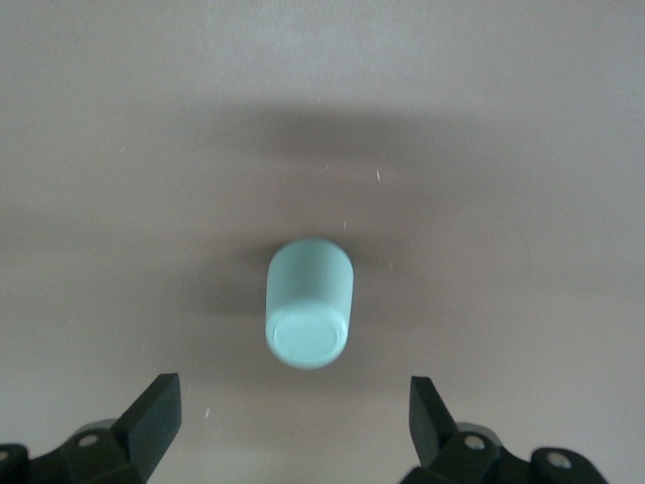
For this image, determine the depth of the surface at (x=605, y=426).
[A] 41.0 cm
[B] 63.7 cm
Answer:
[A] 41.0 cm
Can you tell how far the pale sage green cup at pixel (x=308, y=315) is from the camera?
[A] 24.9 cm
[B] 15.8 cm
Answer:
[A] 24.9 cm
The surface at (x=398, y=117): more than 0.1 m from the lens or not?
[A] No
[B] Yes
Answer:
[B] Yes
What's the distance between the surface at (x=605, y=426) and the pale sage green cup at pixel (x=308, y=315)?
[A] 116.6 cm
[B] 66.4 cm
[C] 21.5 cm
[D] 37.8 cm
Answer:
[D] 37.8 cm
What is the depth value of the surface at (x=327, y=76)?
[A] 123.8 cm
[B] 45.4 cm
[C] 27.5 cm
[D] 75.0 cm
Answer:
[C] 27.5 cm
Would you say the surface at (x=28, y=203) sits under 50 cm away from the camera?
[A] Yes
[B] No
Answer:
[A] Yes
